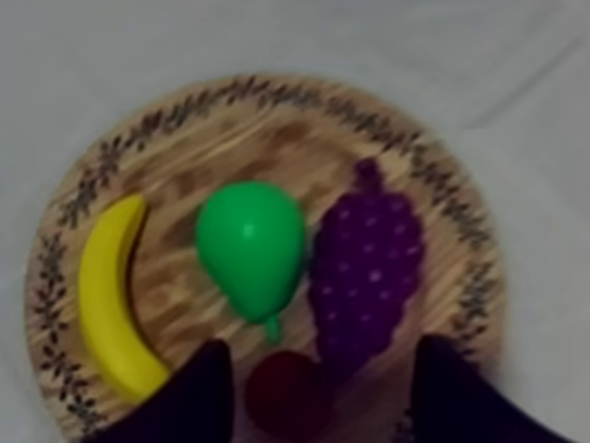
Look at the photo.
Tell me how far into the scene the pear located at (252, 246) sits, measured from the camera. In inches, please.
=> 12.5 in from the camera.
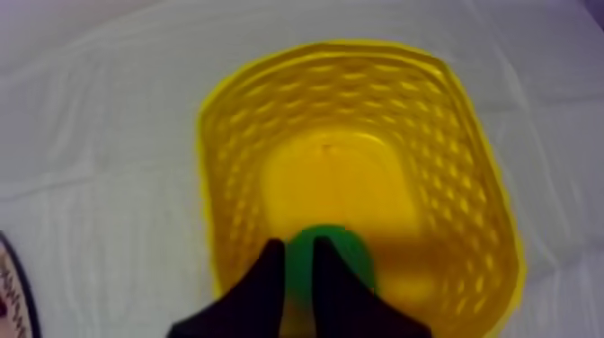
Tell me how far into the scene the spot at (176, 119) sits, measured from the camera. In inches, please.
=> 12.8 in from the camera.
